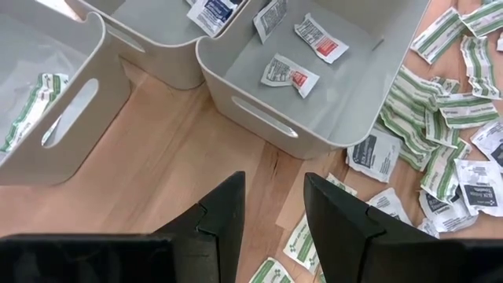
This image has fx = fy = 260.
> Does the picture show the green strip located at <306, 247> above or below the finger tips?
below
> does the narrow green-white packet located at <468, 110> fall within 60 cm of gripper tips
yes
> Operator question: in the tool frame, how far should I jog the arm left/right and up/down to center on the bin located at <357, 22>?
10.8 cm right; 8.7 cm up
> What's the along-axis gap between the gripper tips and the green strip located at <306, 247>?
8.2 cm
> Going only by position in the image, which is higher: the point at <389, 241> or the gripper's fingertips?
the gripper's fingertips
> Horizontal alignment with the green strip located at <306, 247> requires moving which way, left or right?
right
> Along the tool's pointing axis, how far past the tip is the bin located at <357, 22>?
22.4 cm
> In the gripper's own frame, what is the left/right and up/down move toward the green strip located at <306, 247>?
3.7 cm right; 10.7 cm down
